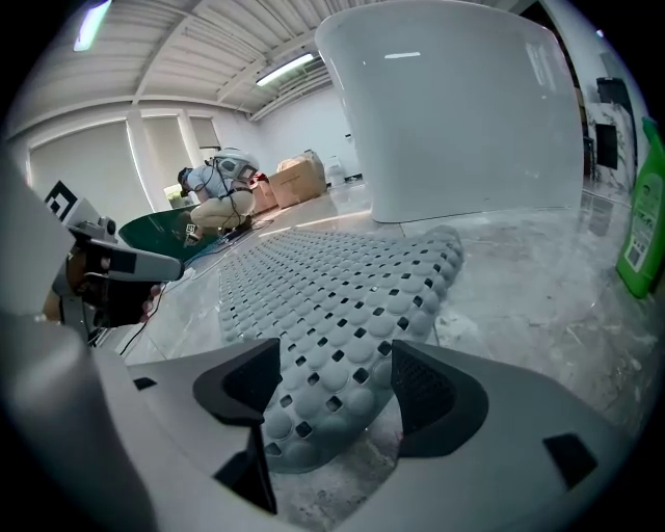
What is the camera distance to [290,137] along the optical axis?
341.7cm

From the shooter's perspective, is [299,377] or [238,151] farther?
[238,151]

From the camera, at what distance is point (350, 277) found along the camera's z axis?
23.7cm

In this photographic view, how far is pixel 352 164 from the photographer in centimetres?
351.5

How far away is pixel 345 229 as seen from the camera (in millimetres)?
451

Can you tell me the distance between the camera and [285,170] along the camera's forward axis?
5.597ft

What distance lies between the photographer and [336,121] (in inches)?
117.27

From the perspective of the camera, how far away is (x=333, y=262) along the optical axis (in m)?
0.300

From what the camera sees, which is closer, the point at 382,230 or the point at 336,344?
the point at 336,344

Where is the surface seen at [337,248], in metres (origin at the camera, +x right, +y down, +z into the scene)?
(0.017, -0.038, 0.346)

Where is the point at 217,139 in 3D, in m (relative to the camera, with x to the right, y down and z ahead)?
(-2.438, -2.747, 2.399)

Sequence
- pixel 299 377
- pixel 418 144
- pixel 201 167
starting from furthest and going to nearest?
pixel 201 167, pixel 418 144, pixel 299 377

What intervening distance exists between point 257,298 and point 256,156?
454.9 centimetres

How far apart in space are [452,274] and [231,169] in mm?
1475

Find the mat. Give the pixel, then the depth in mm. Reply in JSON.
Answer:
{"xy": [343, 291], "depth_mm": 213}

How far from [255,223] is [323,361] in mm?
1651

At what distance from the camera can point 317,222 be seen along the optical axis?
0.630 metres

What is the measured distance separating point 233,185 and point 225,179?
0.258 ft
